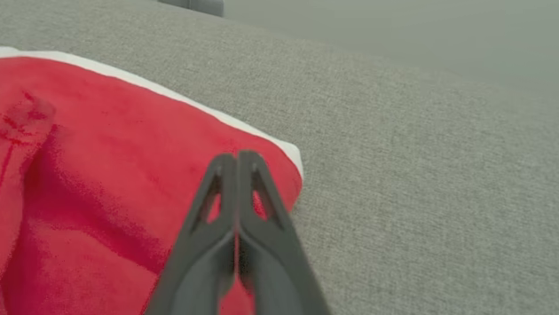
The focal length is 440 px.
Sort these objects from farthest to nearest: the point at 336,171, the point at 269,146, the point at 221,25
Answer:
the point at 221,25
the point at 336,171
the point at 269,146

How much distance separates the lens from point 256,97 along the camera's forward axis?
269 millimetres

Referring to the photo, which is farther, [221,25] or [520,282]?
[221,25]

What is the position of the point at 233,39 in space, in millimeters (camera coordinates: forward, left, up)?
(327, 34, 89)

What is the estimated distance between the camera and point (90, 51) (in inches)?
10.59

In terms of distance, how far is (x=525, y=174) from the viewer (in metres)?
0.266

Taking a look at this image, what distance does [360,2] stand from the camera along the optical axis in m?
0.600

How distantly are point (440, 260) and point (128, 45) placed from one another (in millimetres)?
224

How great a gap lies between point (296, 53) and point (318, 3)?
0.320m

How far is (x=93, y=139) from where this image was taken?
150 millimetres

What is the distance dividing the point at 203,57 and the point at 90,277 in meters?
0.196

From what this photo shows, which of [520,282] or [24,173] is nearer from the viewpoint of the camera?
[24,173]

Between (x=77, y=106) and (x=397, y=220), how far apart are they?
0.510ft

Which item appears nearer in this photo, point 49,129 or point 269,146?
point 49,129

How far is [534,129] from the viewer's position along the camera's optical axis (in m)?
0.304

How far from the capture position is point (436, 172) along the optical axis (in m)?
0.252

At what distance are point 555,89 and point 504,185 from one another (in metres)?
0.450

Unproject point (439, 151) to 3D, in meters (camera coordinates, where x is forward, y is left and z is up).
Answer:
(0.266, -0.091, 0.004)

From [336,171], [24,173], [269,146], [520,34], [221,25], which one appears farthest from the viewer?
[520,34]

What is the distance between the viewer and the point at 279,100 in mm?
271

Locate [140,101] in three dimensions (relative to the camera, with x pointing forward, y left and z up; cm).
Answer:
(17.0, 5.6, 2.2)

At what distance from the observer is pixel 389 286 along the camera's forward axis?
19.6 centimetres

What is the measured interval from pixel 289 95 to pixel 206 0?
1.404 feet
